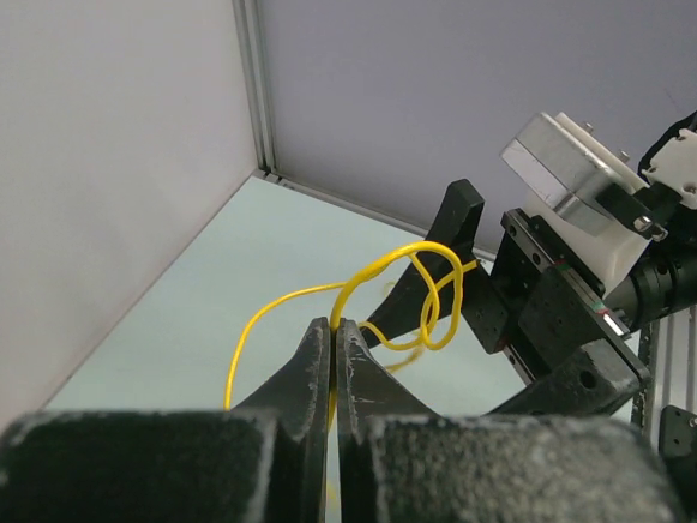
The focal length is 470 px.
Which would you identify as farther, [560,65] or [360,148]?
[360,148]

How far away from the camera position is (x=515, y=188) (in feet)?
2.458

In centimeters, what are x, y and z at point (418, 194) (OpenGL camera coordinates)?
(12.3, 11.8, -84.1)

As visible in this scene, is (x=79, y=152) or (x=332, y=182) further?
(x=332, y=182)

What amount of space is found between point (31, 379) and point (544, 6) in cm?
77.5

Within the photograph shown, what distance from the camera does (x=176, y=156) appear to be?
693mm

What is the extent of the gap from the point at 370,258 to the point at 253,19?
0.409 m

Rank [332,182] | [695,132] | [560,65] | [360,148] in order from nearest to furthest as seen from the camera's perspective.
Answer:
1. [695,132]
2. [560,65]
3. [360,148]
4. [332,182]

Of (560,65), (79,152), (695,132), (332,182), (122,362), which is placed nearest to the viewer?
(695,132)

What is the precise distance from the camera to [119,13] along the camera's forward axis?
0.525m

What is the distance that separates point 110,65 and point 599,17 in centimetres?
56.3

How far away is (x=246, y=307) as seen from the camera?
710 millimetres

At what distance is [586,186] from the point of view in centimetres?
17.3

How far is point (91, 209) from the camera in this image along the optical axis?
57.8cm

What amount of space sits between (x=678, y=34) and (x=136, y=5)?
611 mm

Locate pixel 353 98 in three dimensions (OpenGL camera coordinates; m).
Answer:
(0.007, 0.261, -0.760)

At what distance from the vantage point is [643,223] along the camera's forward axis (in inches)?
6.96

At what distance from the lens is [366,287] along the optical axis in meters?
0.738

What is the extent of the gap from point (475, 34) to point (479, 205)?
1.535 feet

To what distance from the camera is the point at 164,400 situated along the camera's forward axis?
616mm

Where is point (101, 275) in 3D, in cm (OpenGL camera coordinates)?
(-33.8, -1.9, -63.0)

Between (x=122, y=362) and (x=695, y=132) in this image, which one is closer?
(x=695, y=132)

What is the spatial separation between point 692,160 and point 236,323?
0.597m
